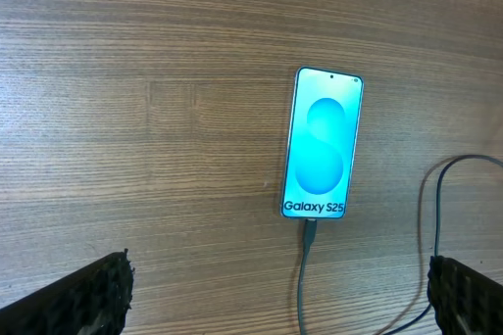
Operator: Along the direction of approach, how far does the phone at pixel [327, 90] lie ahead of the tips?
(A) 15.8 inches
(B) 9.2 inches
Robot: B
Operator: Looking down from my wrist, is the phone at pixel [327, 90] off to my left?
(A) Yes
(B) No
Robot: B
